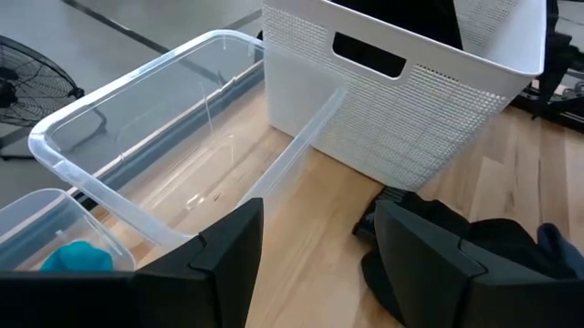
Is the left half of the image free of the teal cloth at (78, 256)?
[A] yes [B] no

B

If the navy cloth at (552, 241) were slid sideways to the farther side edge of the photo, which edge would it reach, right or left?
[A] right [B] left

B

